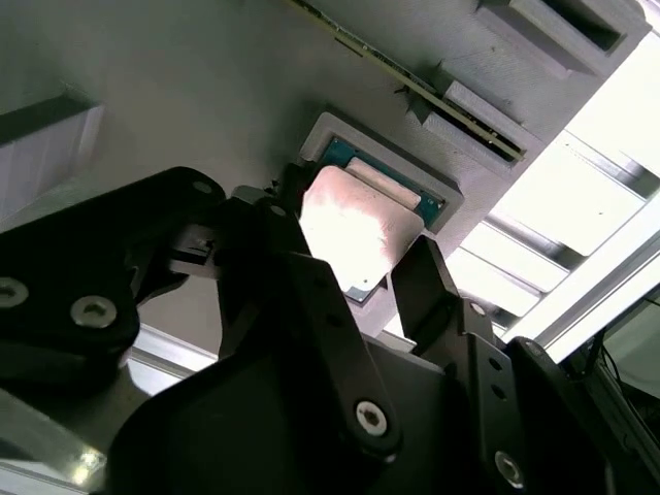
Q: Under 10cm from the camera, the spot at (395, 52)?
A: no
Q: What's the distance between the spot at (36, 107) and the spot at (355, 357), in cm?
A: 12.7cm
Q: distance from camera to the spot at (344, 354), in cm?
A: 7.4cm
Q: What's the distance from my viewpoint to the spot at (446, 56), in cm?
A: 13.0cm
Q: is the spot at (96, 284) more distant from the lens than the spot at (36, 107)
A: no
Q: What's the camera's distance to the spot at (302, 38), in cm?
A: 13.0cm
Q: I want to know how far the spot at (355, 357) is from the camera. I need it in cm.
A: 7.5cm
